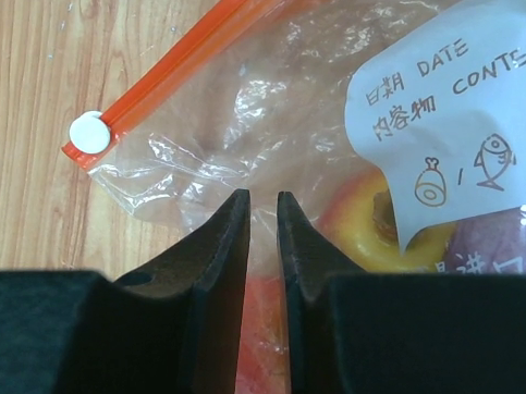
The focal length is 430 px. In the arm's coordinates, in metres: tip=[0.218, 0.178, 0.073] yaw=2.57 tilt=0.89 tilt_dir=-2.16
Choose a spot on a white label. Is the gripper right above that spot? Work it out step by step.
White label: pixel (496, 109)
Spot straight below the gripper: (264, 190)
Offset right in the image ≈ 0.054 m
Offset up in the image ≈ 0.027 m
Image right, in the arm's axes = (cos(yaw), sin(yaw)) = (cos(2.57), sin(2.57)) = (-0.841, 0.541)
Image up, in the arm's axes = (-sin(yaw), cos(yaw)) = (-0.541, -0.841)
Move = offset right · image right + offset up · image up = 0.054 · (-0.841, 0.541) + 0.027 · (-0.541, -0.841) = (-0.060, 0.007) m
New position = tip + move = (0.218, 0.178) + (-0.060, 0.007) = (0.158, 0.185) m
Length of the move = √((-0.060)² + 0.007²) = 0.060 m
Lined up (within 0.02 m)? 0.060 ≥ 0.02, so no
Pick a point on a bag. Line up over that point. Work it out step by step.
Bag: pixel (418, 73)
Spot straight below the gripper: (264, 190)
Offset right in the image ≈ 0.040 m
Offset up in the image ≈ 0.038 m
Image right, in the arm's axes = (cos(yaw), sin(yaw)) = (cos(2.57), sin(2.57)) = (-0.841, 0.541)
Image up, in the arm's axes = (-sin(yaw), cos(yaw)) = (-0.541, -0.841)
Move = offset right · image right + offset up · image up = 0.040 · (-0.841, 0.541) + 0.038 · (-0.541, -0.841) = (-0.054, -0.010) m
New position = tip + move = (0.218, 0.178) + (-0.054, -0.010) = (0.164, 0.168) m
Length of the move = √((-0.054)² + (-0.010)²) = 0.055 m
Lined up already (within 0.02 m)? 0.055 ≥ 0.02, so no
